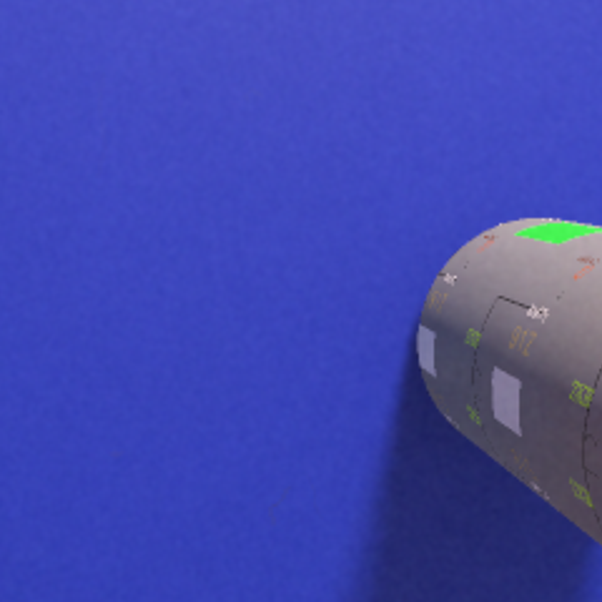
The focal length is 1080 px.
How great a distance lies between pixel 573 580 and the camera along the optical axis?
0.321 metres

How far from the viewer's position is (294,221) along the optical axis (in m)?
0.292

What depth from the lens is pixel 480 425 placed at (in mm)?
257

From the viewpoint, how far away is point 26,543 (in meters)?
0.291

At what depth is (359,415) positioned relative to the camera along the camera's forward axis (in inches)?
11.92

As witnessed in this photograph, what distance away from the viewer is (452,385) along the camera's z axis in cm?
27.1

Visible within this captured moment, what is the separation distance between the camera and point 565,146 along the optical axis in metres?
0.302
